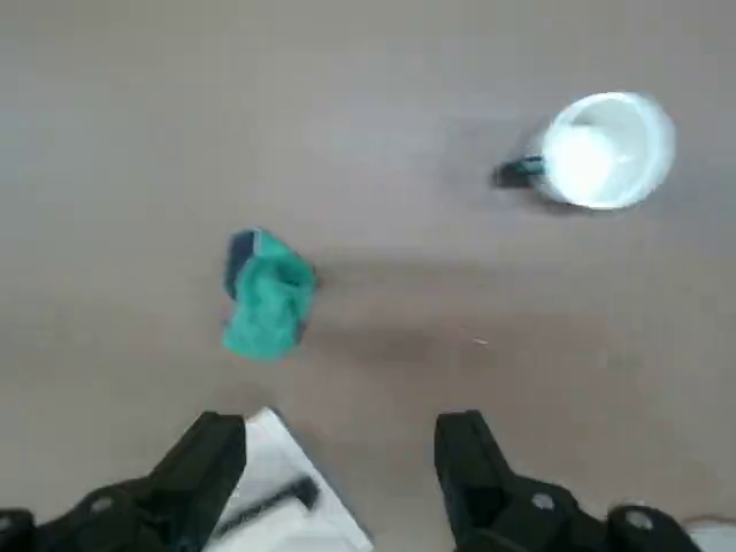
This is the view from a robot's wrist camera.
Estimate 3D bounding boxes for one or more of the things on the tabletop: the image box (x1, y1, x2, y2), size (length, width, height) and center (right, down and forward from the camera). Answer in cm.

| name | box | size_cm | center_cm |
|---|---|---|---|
| white mug | [508, 92, 675, 210] | [16.7, 9.6, 7.6] | [22.2, -11.3, 41.5] |
| green cloth | [223, 230, 317, 360] | [12.9, 7.8, 4.5] | [-10.1, 2.5, 47.9] |

